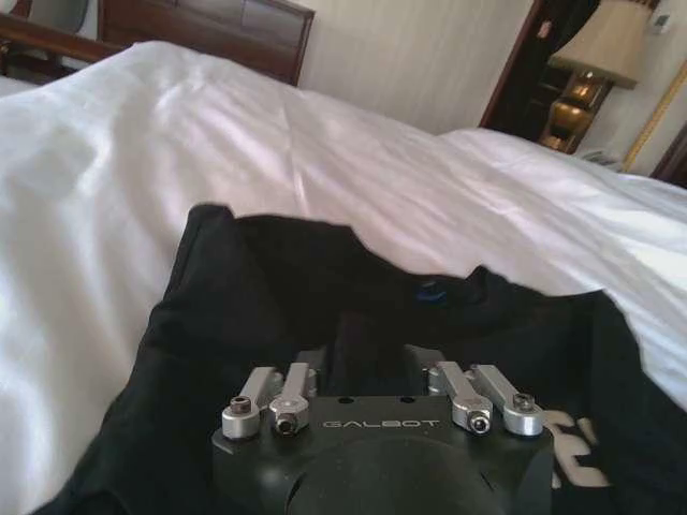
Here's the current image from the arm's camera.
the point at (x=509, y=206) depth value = 75.5 cm.
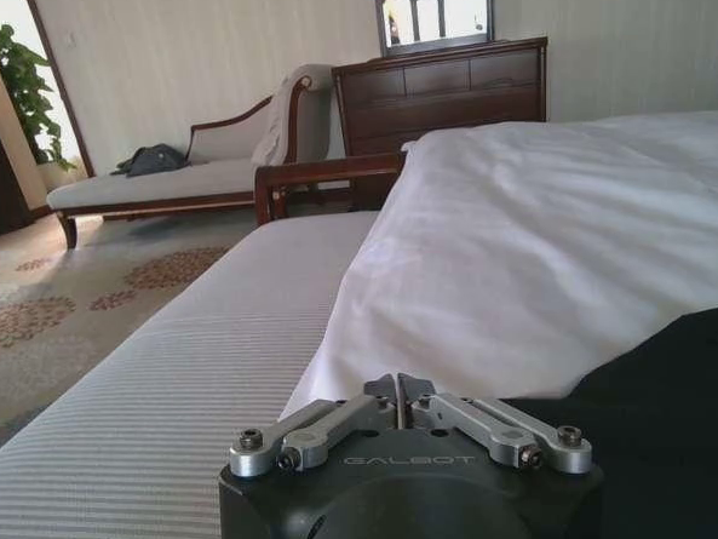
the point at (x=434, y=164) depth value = 95.5 cm.
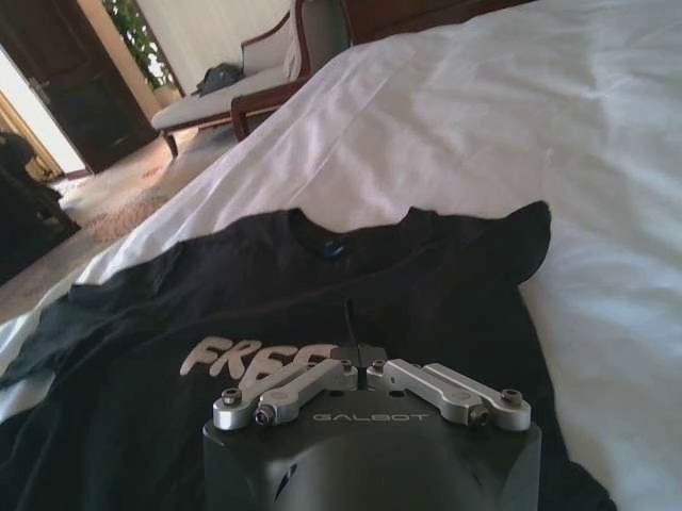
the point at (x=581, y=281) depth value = 32.5 cm.
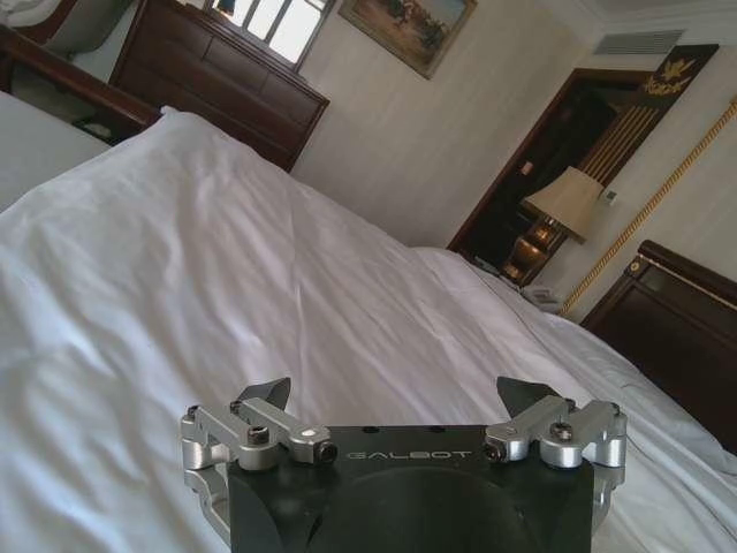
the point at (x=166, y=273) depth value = 60.1 cm.
